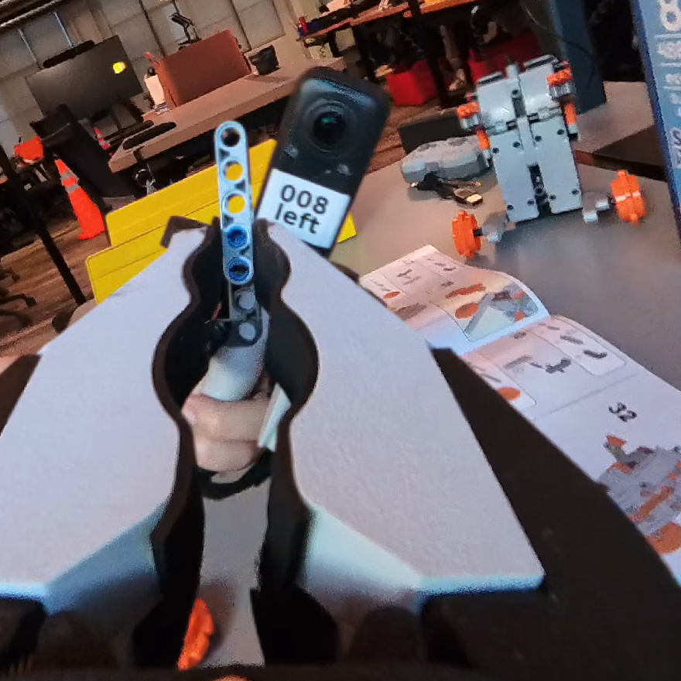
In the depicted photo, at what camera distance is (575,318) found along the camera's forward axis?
0.412 metres

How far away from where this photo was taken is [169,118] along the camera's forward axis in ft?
7.893

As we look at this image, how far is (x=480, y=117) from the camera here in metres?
0.488

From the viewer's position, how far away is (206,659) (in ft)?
0.919

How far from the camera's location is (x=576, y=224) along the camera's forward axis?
1.696ft

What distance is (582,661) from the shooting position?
2.56 inches

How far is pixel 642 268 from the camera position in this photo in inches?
16.97

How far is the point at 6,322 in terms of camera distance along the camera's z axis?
3.655m

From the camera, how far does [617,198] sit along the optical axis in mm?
470
